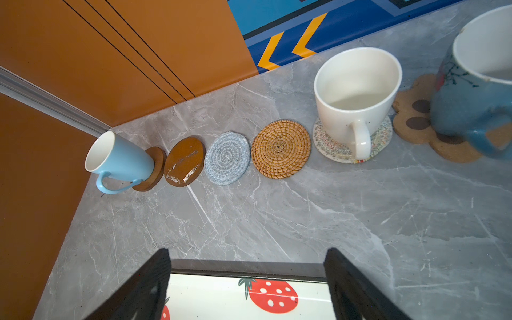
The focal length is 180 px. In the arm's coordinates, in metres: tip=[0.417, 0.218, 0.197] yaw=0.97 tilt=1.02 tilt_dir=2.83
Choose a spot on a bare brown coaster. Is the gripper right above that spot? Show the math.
Bare brown coaster: at (413, 128)
Going straight down, the gripper lands at: (306, 256)
Error right in the picture ≈ 0.163 m
Error up in the picture ≈ 0.142 m
Picture right, in the arm's axes = (cos(yaw), sin(yaw)) = (cos(0.97), sin(0.97)) = (0.565, 0.825)
Picture up, in the arm's axes = (-sin(yaw), cos(yaw)) = (-0.825, 0.565)
Move = error right × picture right + error up × picture up = 0.163 × (0.565, 0.825) + 0.142 × (-0.825, 0.565) = (-0.025, 0.215) m
Target = tip + move = (0.417, 0.218) + (-0.025, 0.215) = (0.392, 0.433) m
Distance to move = √((-0.025)² + 0.215²) = 0.216 m
Lined up (within 0.02 m)? 0.216 ≥ 0.02, so no
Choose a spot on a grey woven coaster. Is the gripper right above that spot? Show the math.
Grey woven coaster: at (228, 155)
Going straight down, the gripper lands at: (306, 256)
Error right in the picture ≈ -0.125 m
Error up in the picture ≈ 0.169 m
Picture right, in the arm's axes = (cos(yaw), sin(yaw)) = (cos(0.97), sin(0.97)) = (0.565, 0.825)
Picture up, in the arm's axes = (-sin(yaw), cos(yaw)) = (-0.825, 0.565)
Move = error right × picture right + error up × picture up = -0.125 × (0.565, 0.825) + 0.169 × (-0.825, 0.565) = (-0.210, -0.008) m
Target = tip + move = (0.417, 0.218) + (-0.210, -0.008) = (0.207, 0.210) m
Distance to move = √((-0.210)² + (-0.008)²) = 0.210 m
Lined up (within 0.02 m)? 0.210 ≥ 0.02, so no
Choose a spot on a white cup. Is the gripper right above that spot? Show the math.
White cup: at (358, 79)
Going straight down, the gripper lands at: (306, 256)
Error right in the picture ≈ 0.104 m
Error up in the picture ≈ 0.186 m
Picture right, in the arm's axes = (cos(yaw), sin(yaw)) = (cos(0.97), sin(0.97)) = (0.565, 0.825)
Picture up, in the arm's axes = (-sin(yaw), cos(yaw)) = (-0.825, 0.565)
Move = error right × picture right + error up × picture up = 0.104 × (0.565, 0.825) + 0.186 × (-0.825, 0.565) = (-0.095, 0.191) m
Target = tip + move = (0.417, 0.218) + (-0.095, 0.191) = (0.322, 0.409) m
Distance to move = √((-0.095)² + 0.191²) = 0.213 m
Lined up (within 0.02 m)? 0.213 ≥ 0.02, so no
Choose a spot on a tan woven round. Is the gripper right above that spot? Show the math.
Tan woven round: at (281, 144)
Going straight down, the gripper lands at: (306, 256)
Error right in the picture ≈ -0.018 m
Error up in the picture ≈ 0.164 m
Picture right, in the arm's axes = (cos(yaw), sin(yaw)) = (cos(0.97), sin(0.97)) = (0.565, 0.825)
Picture up, in the arm's axes = (-sin(yaw), cos(yaw)) = (-0.825, 0.565)
Move = error right × picture right + error up × picture up = -0.018 × (0.565, 0.825) + 0.164 × (-0.825, 0.565) = (-0.145, 0.078) m
Target = tip + move = (0.417, 0.218) + (-0.145, 0.078) = (0.272, 0.296) m
Distance to move = √((-0.145)² + 0.078²) = 0.165 m
Lined up (within 0.02 m)? 0.165 ≥ 0.02, so no
